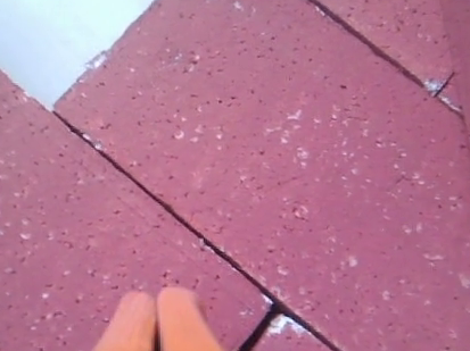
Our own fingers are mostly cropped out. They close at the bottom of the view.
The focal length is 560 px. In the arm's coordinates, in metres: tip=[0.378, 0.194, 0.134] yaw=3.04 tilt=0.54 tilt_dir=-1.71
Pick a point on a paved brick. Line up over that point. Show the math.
Paved brick: pixel (319, 167)
Going straight down, the gripper lands at: (149, 312)
Offset right in the image ≈ 0.071 m
Offset up in the image ≈ 0.061 m
Image right, in the arm's axes = (cos(yaw), sin(yaw)) = (cos(3.04), sin(3.04)) = (-0.995, 0.101)
Image up, in the arm's axes = (-sin(yaw), cos(yaw)) = (-0.101, -0.995)
Move = offset right × image right + offset up × image up = 0.071 × (-0.995, 0.101) + 0.061 × (-0.101, -0.995) = (-0.077, -0.054) m
New position = tip + move = (0.378, 0.194) + (-0.077, -0.054) = (0.301, 0.140) m
Distance to move = √((-0.077)² + (-0.054)²) = 0.094 m
Lined up before moving (within 0.02 m)? 0.094 ≥ 0.02, so no
